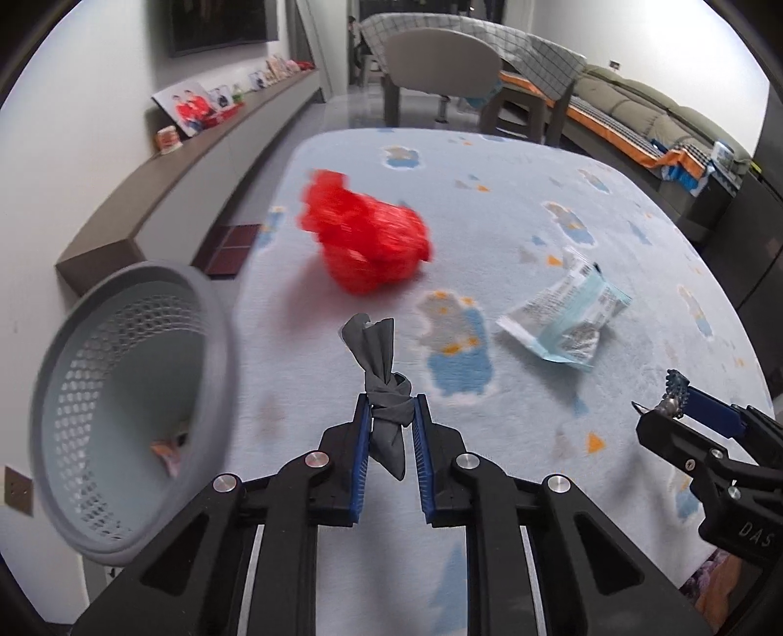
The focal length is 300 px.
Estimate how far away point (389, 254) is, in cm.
19.2
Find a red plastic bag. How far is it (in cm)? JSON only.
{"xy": [373, 241], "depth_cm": 18.8}
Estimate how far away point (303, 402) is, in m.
0.168
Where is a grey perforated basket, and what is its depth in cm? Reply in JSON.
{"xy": [140, 361], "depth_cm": 26.4}
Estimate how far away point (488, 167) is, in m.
0.367
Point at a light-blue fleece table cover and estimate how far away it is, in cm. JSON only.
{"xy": [501, 206], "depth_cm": 30.3}
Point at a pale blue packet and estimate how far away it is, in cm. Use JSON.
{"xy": [561, 323], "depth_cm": 17.5}
